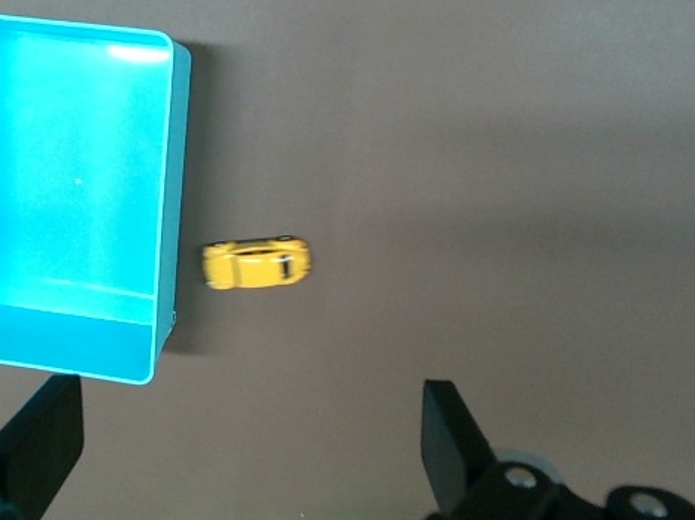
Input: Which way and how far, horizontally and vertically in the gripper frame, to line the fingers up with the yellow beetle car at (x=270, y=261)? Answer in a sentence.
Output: The sideways and vertical offset from the gripper's axis to the yellow beetle car at (x=270, y=261) is 1.0 cm to the left and 4.3 cm down.
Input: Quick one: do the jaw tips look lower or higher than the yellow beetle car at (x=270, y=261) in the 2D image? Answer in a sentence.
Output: In the 2D image, the jaw tips appear lower than the yellow beetle car at (x=270, y=261).
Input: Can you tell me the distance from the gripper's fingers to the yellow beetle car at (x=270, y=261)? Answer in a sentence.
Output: Measured from the fingertips, the yellow beetle car at (x=270, y=261) is 42.3 cm away.
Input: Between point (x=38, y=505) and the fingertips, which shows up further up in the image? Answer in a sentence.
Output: In the image, the fingertips appear further up.
